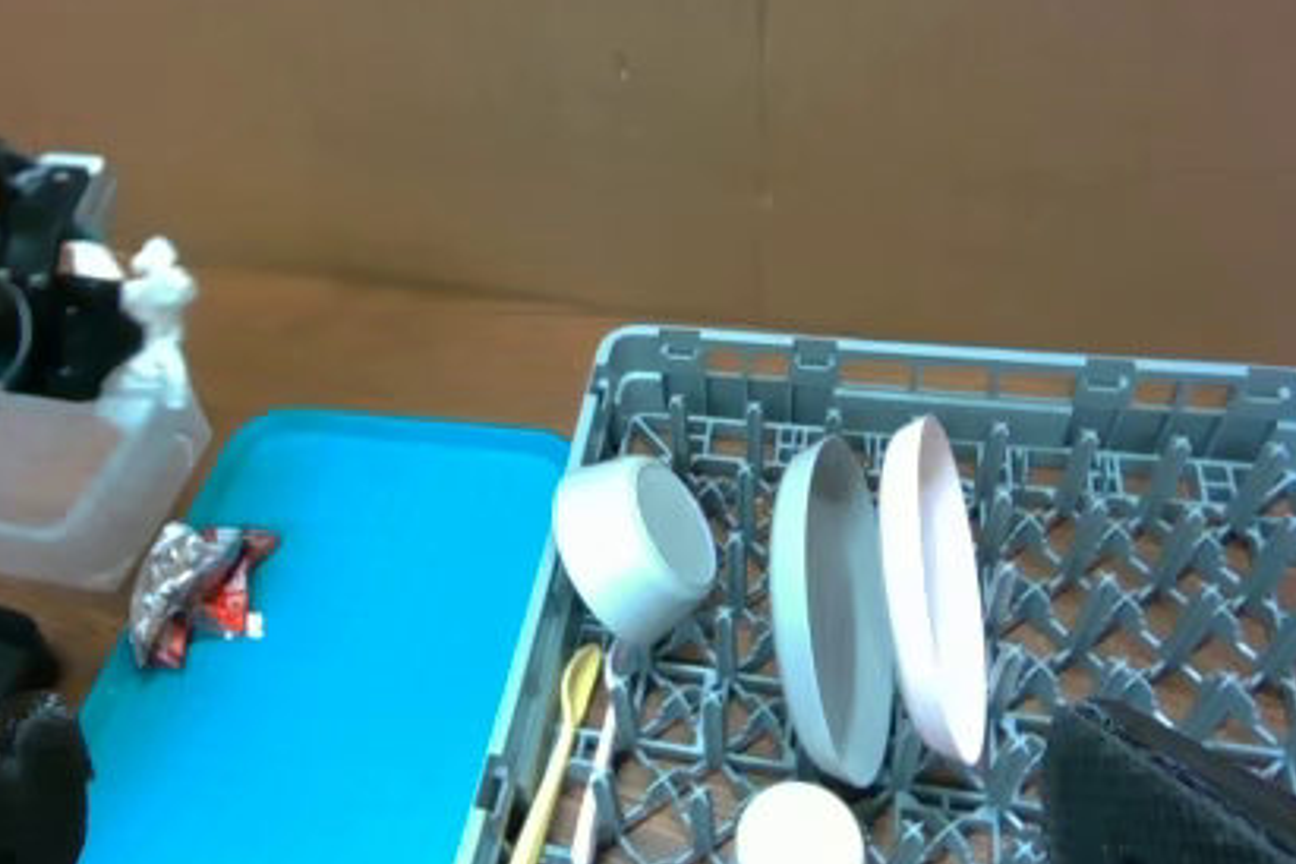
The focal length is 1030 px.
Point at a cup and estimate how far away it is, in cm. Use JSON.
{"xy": [638, 550], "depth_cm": 58.6}
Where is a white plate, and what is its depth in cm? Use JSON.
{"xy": [805, 537], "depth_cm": 48.9}
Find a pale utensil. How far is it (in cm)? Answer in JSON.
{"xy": [581, 673], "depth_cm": 63.2}
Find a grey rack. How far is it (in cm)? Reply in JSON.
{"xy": [1218, 588], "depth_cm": 63.5}
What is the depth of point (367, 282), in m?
0.982
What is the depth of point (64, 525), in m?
0.698
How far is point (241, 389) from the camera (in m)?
0.905
